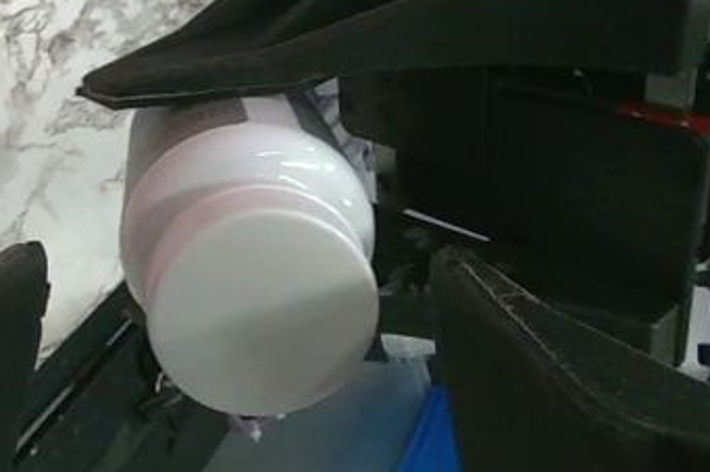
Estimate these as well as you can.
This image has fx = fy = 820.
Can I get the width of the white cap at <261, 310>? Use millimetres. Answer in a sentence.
Edge to edge, the white cap at <261, 310> spans 39 millimetres.
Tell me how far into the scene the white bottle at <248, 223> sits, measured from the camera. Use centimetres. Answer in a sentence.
The depth of the white bottle at <248, 223> is 13.2 centimetres.
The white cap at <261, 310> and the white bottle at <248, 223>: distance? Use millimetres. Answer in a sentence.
The real-world distance between the white cap at <261, 310> and the white bottle at <248, 223> is approximately 16 millimetres.
